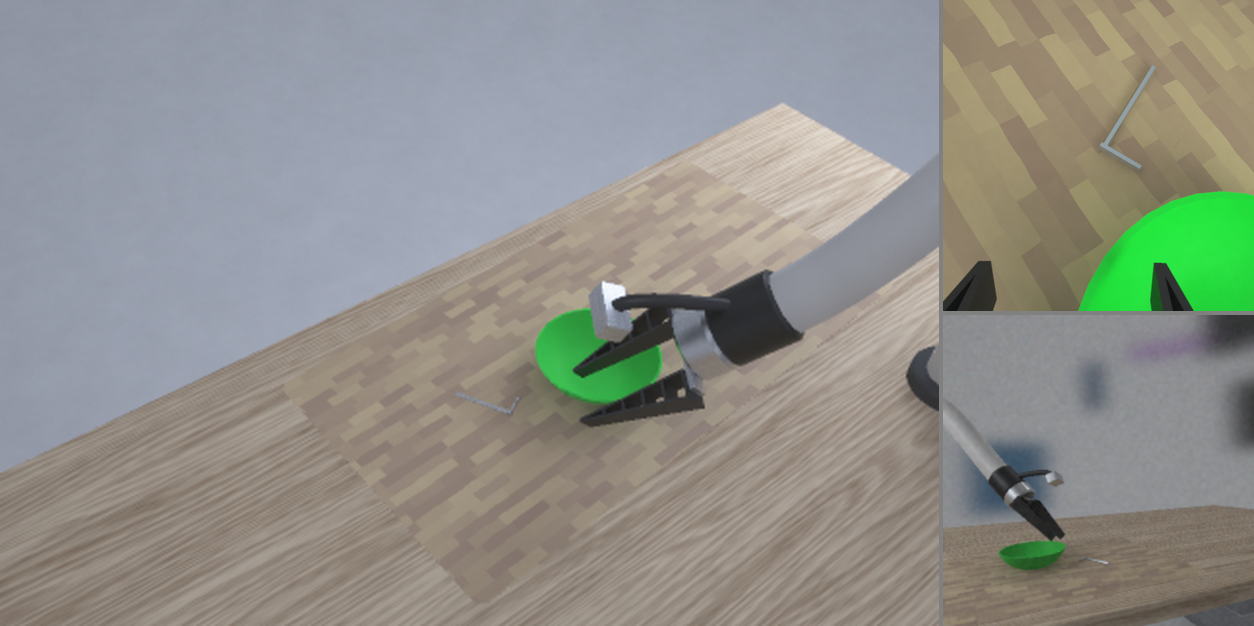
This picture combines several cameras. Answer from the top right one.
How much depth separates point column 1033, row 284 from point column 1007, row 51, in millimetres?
45
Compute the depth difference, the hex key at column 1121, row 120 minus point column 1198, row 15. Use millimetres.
-47
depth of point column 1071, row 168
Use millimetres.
180
